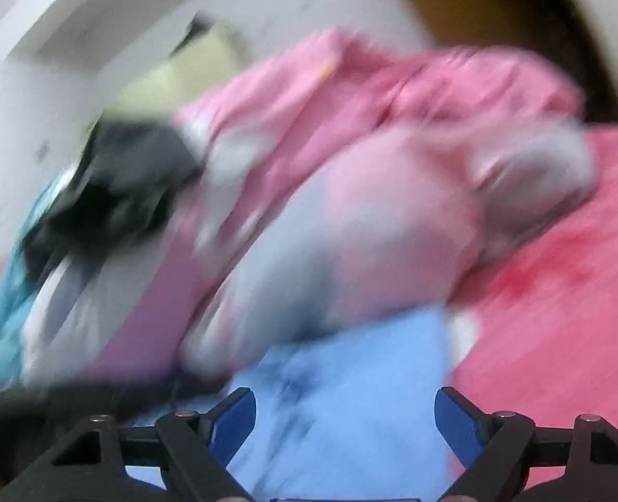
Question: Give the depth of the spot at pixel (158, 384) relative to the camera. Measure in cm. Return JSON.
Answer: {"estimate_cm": 43.0}

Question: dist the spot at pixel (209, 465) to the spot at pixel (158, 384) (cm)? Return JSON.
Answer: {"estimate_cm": 41.4}

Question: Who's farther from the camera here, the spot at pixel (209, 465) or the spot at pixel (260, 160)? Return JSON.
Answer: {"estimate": "spot at pixel (260, 160)"}

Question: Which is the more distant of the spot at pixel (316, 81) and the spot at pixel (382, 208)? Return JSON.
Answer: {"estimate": "spot at pixel (316, 81)"}

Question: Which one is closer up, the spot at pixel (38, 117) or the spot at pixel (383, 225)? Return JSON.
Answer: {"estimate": "spot at pixel (383, 225)"}

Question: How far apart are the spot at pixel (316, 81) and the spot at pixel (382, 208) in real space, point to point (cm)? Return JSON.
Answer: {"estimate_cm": 34.2}

